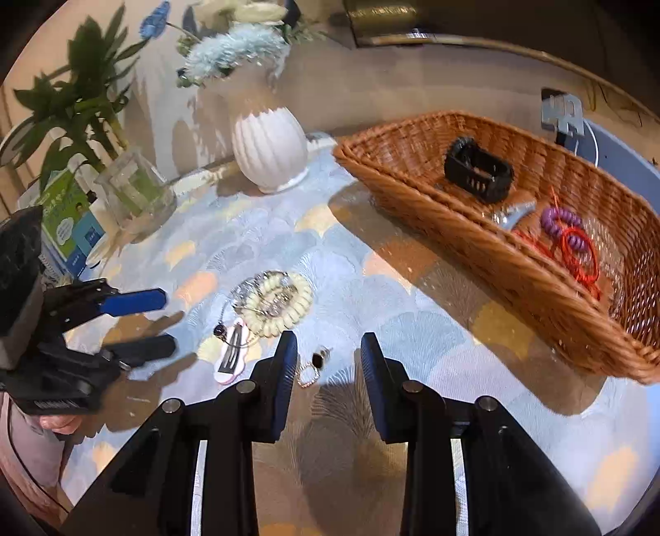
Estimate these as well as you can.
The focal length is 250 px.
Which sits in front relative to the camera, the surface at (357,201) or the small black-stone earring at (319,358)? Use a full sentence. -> For the surface at (357,201) versus the small black-stone earring at (319,358), closer to the camera is the small black-stone earring at (319,358).
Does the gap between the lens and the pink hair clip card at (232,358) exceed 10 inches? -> no
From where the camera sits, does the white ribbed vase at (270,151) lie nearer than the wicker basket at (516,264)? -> no
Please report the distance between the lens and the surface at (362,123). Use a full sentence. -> Looking through the camera, the surface at (362,123) is about 35.5 centimetres away.
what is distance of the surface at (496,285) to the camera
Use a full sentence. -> The surface at (496,285) appears at a camera distance of 13.8 centimetres.
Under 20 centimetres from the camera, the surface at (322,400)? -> yes
